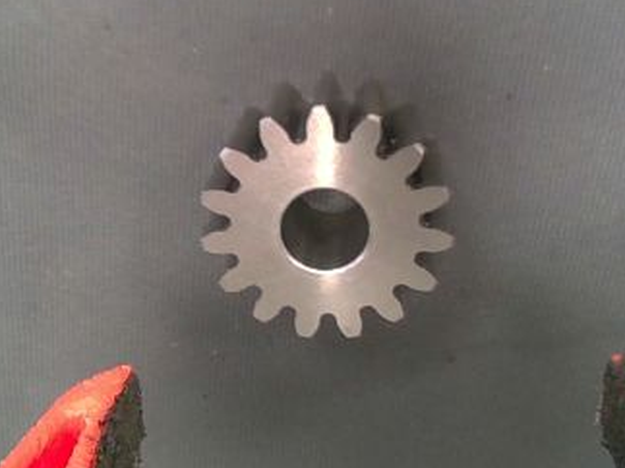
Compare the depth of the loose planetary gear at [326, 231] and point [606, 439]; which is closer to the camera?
point [606, 439]

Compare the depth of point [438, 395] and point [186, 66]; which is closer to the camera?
point [186, 66]

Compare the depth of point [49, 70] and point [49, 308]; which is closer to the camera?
point [49, 70]

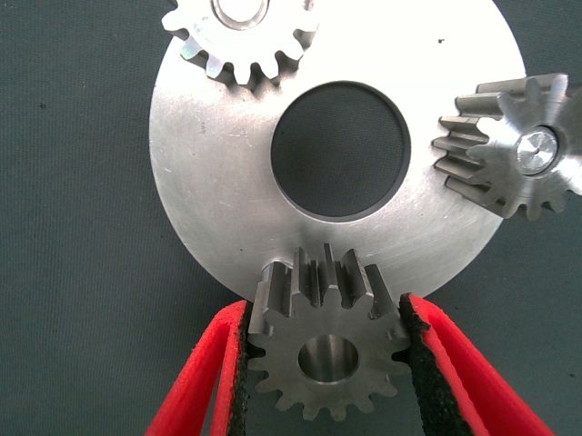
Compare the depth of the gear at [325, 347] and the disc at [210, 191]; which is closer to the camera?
gear

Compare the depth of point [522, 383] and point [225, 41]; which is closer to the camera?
point [225, 41]

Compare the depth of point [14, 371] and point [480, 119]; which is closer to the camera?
point [480, 119]

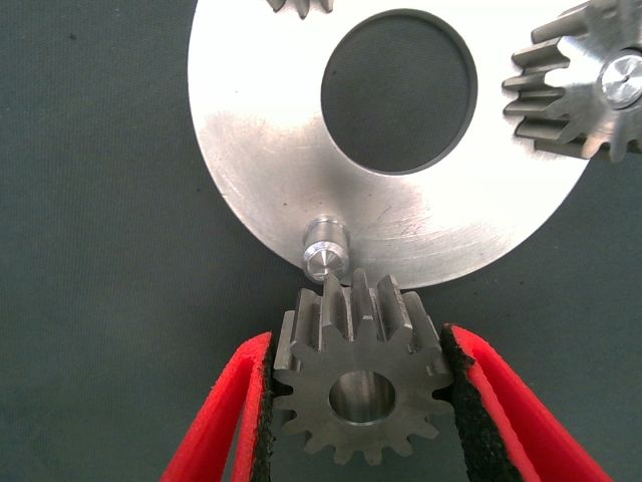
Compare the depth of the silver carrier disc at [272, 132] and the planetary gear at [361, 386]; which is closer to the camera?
planetary gear

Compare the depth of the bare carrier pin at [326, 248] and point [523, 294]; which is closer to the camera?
bare carrier pin at [326, 248]

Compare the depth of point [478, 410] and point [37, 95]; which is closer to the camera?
point [478, 410]

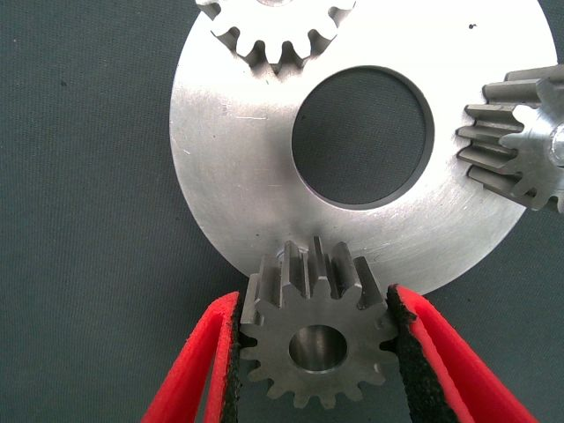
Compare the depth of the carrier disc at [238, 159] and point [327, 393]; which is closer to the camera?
point [327, 393]

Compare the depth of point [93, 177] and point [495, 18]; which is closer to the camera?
point [495, 18]

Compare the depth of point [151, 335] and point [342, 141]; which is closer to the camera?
point [342, 141]

